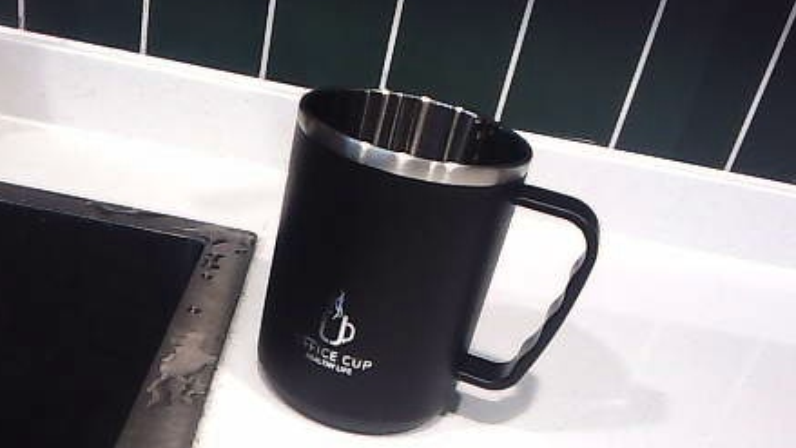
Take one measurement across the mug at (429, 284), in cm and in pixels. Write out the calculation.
True span ≈ 12.5 cm
Edge pixels: (405, 429), (460, 107)
Span in pixels = √((460 − 405)² + (429 − 107)²) = 327 px
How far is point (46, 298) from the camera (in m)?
0.441
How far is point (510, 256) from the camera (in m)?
0.498
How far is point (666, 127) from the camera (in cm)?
53.1
